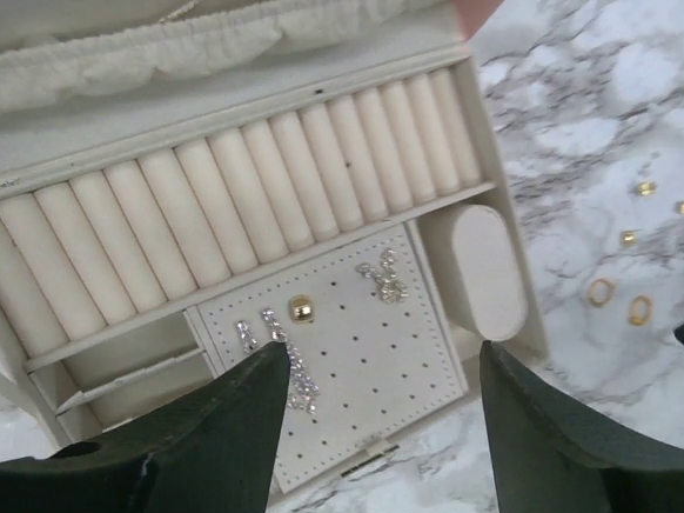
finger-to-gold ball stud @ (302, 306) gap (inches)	4
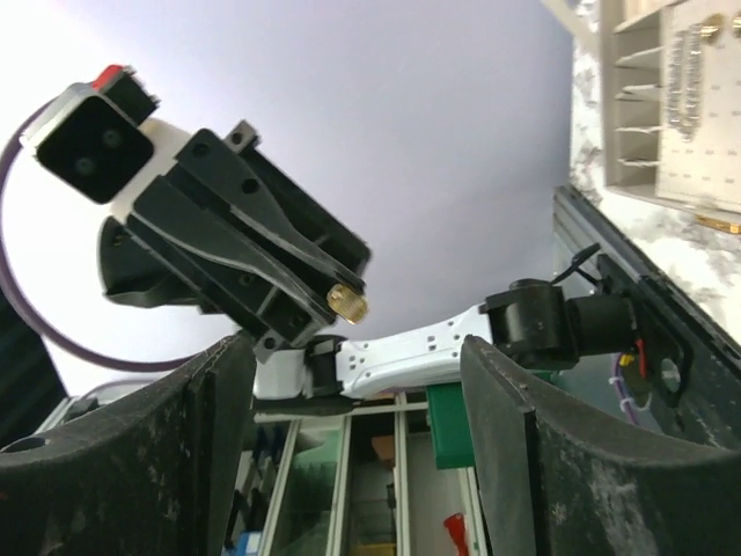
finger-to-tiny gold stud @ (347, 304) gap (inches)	1
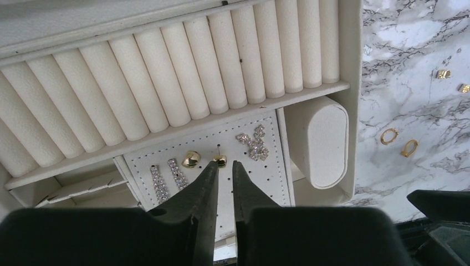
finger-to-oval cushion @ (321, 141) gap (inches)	3
